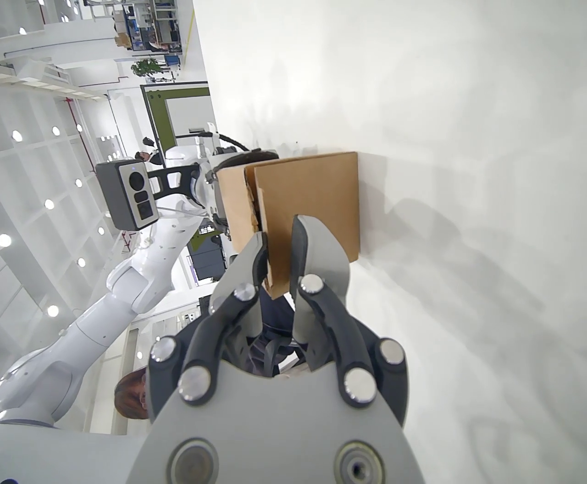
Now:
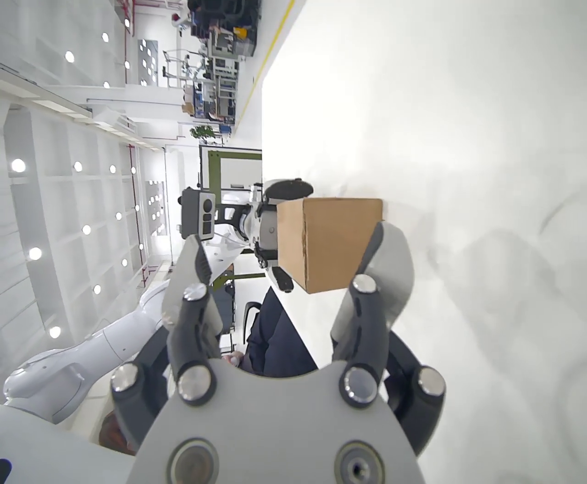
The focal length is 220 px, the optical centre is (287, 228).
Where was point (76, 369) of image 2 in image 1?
[61, 365]
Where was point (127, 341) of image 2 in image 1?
[105, 328]
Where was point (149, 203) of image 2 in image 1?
hidden
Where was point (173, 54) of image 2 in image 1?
out of view
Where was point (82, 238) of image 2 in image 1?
[47, 213]
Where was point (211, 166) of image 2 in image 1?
[155, 112]
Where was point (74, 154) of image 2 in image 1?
[9, 123]
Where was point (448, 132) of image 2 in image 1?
[466, 26]
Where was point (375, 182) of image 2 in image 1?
[345, 122]
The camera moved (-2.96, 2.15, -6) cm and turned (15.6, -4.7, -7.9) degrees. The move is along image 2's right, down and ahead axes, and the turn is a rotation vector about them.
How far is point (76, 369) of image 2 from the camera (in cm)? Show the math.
Match in image 1: (61, 365)
Lens distortion: too large to triangulate
Estimated depth ≈ 39.9 cm
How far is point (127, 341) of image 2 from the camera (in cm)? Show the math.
Match in image 1: (105, 328)
Lens distortion: too large to triangulate
Estimated depth ≈ 45.2 cm
